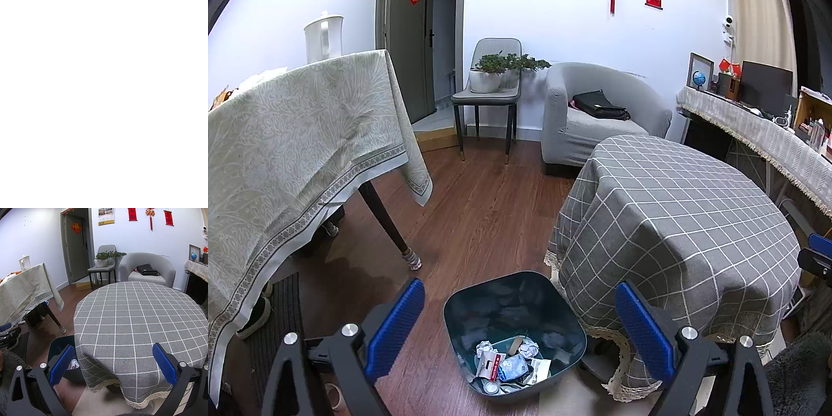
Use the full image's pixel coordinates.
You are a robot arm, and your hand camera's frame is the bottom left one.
Query: Could you estimate how far the checked tablecloth located at x=141, y=320 is from the camera? (in cm) A rough figure will do. Don't use digits.
Result: twenty-five centimetres
Query: Which has the larger depth value, the spot at x=90, y=239 or the spot at x=175, y=279?
Result: the spot at x=90, y=239
Query: Straight-line distance, the checked tablecloth located at x=141, y=320 to the spot at x=35, y=347? (in cm) A rough figure will do. Don't use digits.
Result: one hundred twelve centimetres
Query: For my depth test, please say which of the spot at x=102, y=296 and the spot at x=98, y=270 is the farther object.
Result: the spot at x=98, y=270
Query: How far into the scene is the spot at x=132, y=355, counting from the camera? (in cm) A rough figure will do. Don't use digits.
Result: seventeen centimetres
